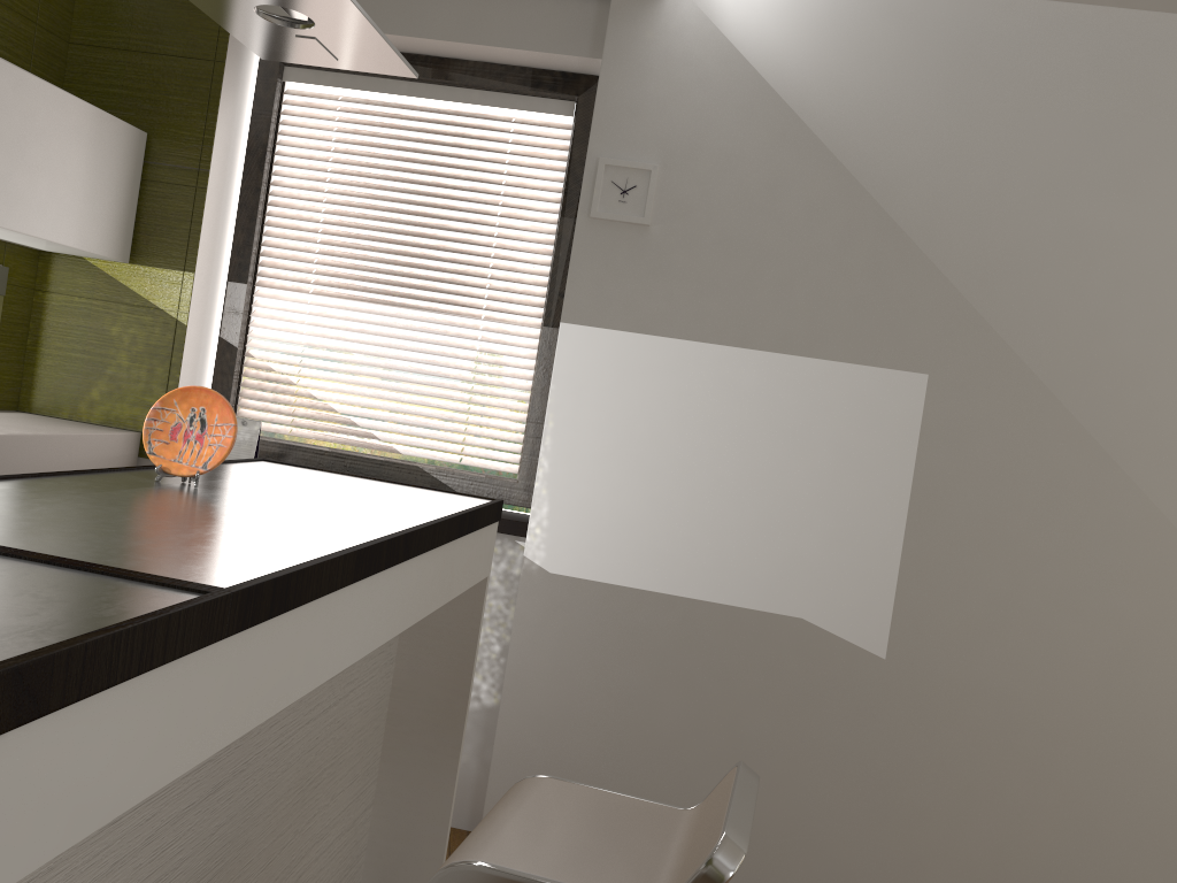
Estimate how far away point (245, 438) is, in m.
3.335
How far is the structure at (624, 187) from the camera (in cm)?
305.3
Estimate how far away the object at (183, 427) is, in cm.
198.8
